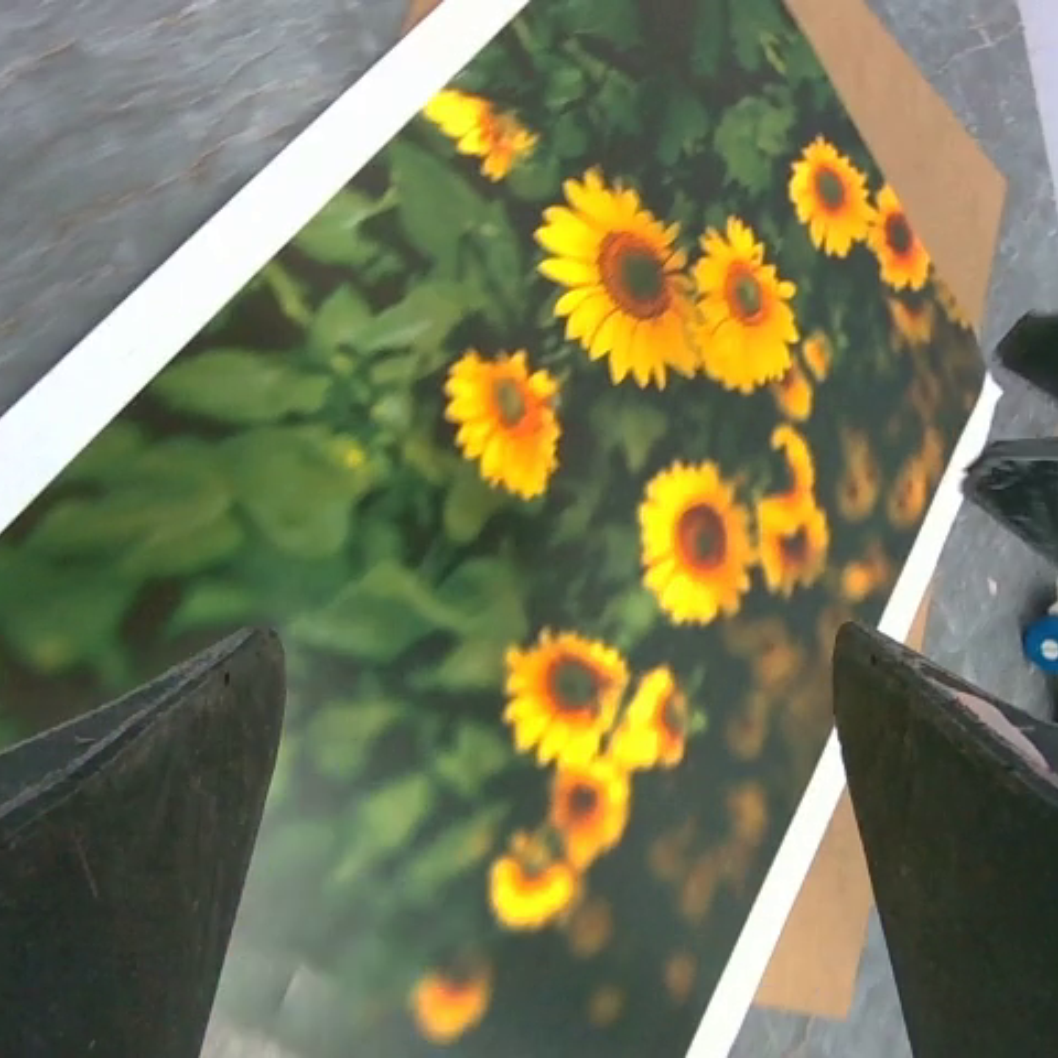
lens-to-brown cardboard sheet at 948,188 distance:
45 centimetres
